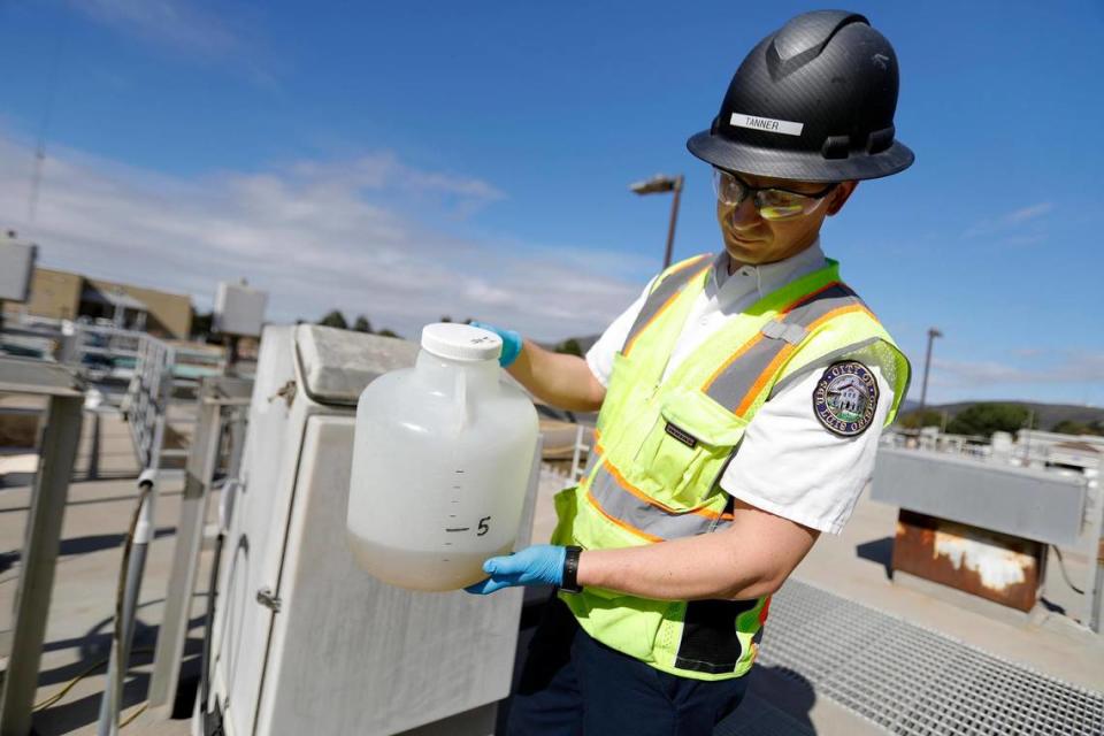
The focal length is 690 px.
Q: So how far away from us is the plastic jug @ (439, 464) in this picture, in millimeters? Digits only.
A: 869
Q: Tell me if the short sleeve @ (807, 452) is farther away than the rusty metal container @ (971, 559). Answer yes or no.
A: No
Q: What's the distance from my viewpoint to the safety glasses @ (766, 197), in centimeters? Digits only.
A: 93.3
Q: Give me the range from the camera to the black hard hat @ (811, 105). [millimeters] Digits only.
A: 907
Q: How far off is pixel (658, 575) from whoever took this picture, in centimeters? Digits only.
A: 85.3
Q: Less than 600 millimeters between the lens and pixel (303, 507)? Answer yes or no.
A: No
